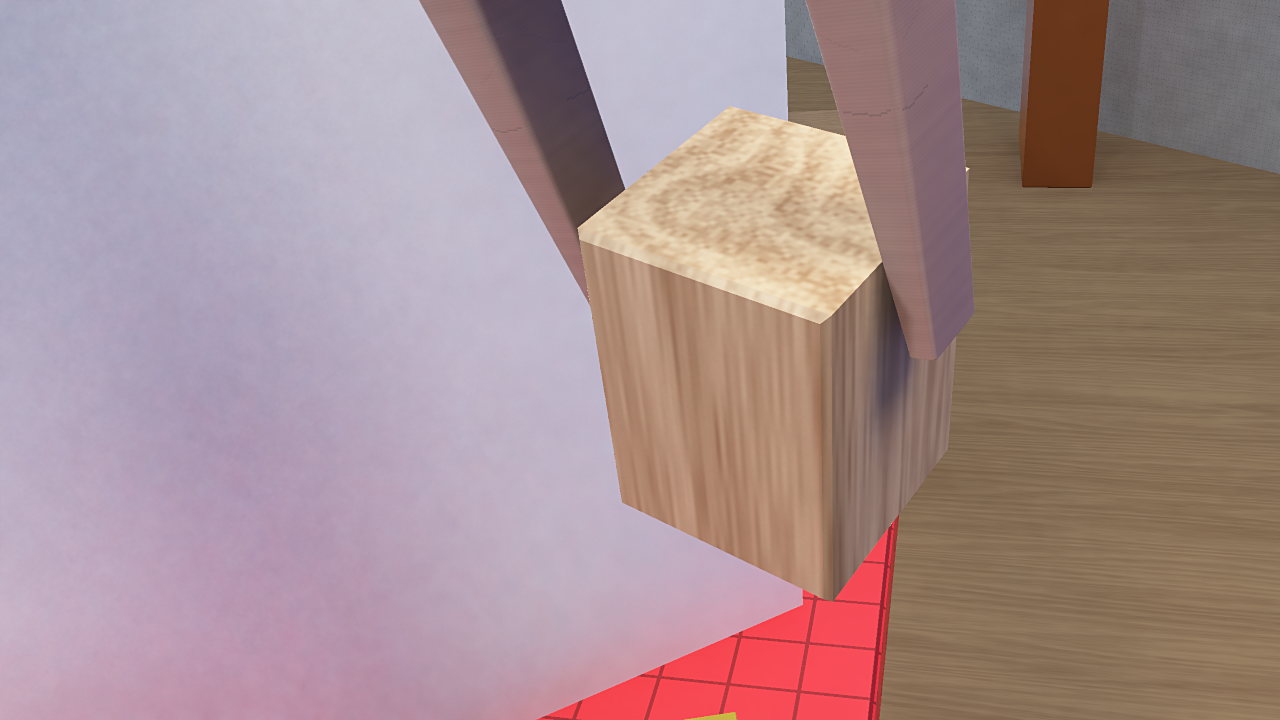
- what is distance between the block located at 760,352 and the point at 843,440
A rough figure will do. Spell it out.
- twenty millimetres
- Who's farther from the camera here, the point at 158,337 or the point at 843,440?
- the point at 158,337
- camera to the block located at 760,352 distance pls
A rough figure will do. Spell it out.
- one hundred seventy-nine millimetres
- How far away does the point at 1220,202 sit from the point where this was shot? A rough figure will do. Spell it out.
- two thousand six hundred forty-eight millimetres
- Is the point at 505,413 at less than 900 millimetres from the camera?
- yes
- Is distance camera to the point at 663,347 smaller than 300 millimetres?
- yes
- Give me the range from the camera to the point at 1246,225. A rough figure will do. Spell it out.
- two thousand five hundred thirty-six millimetres
